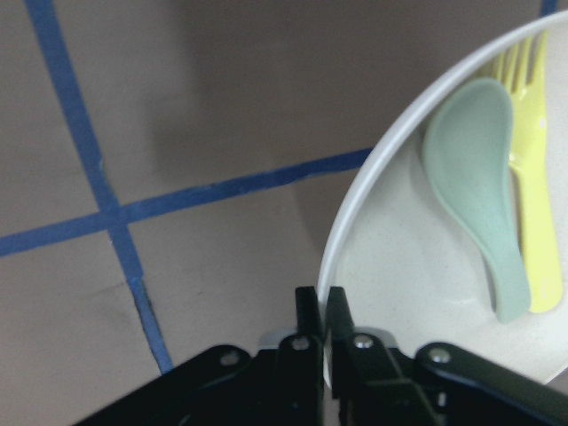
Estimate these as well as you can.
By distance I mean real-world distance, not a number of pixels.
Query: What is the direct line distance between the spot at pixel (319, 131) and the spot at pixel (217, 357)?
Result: 0.141 m
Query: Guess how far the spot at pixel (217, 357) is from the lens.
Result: 0.105 m
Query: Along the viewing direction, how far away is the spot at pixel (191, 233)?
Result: 0.223 m
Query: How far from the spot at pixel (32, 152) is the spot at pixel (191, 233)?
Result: 0.082 m
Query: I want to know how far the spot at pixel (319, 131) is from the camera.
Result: 0.217 m
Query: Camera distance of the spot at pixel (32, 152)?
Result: 0.187 m
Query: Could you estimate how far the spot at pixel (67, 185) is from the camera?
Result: 0.197 m
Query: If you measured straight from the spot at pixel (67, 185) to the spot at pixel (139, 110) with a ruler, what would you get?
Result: 0.050 m
